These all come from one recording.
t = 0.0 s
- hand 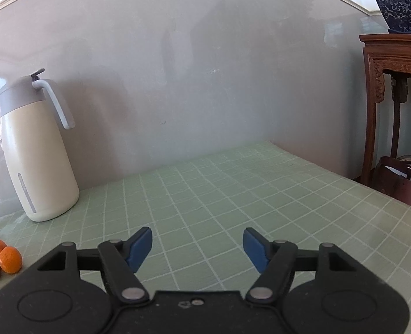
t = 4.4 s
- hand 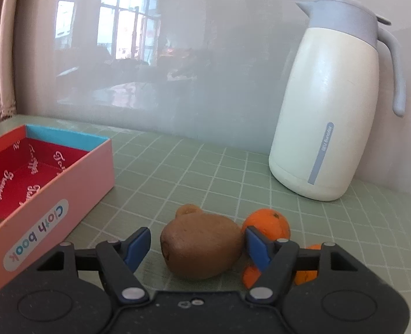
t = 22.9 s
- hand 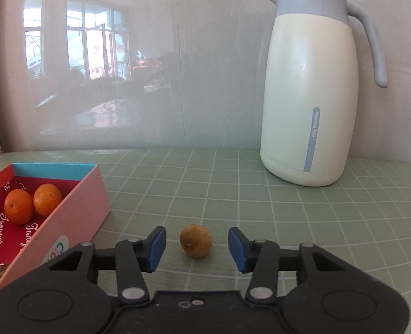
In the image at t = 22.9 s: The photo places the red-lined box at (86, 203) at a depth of 177 mm.
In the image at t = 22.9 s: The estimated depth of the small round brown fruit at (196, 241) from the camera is 161 mm.
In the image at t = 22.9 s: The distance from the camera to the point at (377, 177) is 270 mm.
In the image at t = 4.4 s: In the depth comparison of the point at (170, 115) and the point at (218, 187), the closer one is the point at (218, 187).
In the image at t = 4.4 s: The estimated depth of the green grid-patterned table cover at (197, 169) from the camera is 293 mm.
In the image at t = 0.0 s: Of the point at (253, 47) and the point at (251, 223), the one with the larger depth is the point at (253, 47).
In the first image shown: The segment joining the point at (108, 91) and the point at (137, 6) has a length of 217 mm.
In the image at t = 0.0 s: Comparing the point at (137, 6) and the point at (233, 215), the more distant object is the point at (137, 6).
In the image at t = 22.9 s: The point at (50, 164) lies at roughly 211 mm from the camera.
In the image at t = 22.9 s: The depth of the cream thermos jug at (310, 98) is 213 mm.
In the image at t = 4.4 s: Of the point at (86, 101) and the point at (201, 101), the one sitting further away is the point at (86, 101).
